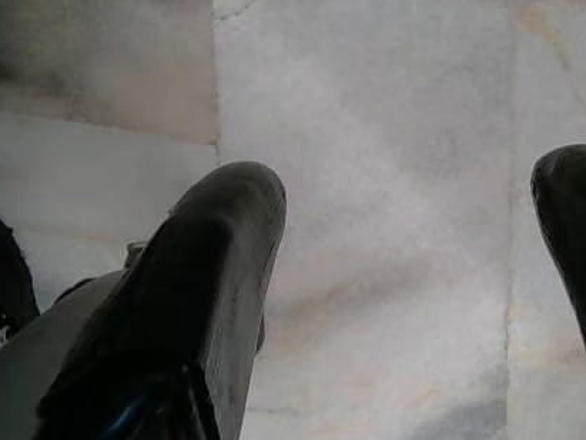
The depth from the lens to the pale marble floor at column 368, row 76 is 60 cm.
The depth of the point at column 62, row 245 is 62 cm.
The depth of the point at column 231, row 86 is 60 cm.
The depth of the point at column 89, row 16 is 59 cm.
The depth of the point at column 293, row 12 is 58 cm.
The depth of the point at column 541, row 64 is 59 cm.
